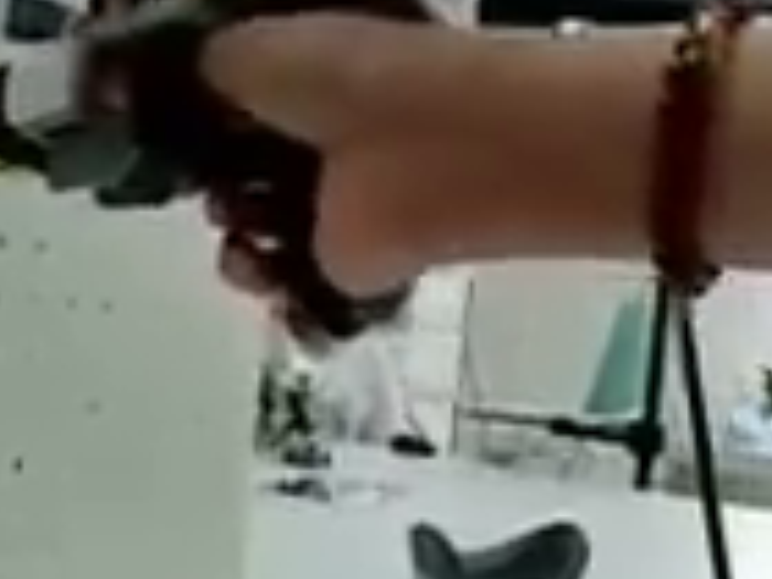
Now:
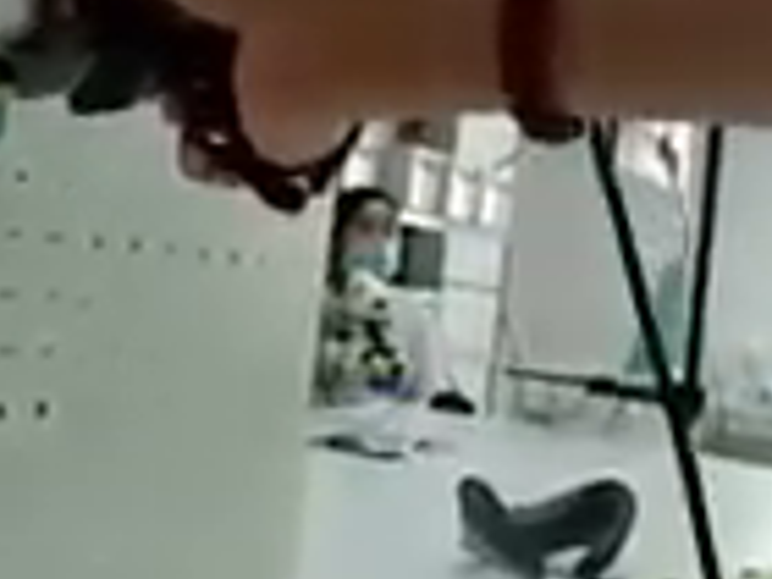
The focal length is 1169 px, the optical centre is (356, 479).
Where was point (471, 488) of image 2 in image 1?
[423, 533]
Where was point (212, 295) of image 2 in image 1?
[151, 349]
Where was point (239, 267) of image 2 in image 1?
[179, 321]
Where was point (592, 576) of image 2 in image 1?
out of view
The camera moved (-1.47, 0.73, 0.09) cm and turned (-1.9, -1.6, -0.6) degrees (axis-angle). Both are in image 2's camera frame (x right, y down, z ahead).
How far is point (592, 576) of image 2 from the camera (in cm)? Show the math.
In image 1: out of view, so can't triangulate
Depth ≈ 106.3 cm
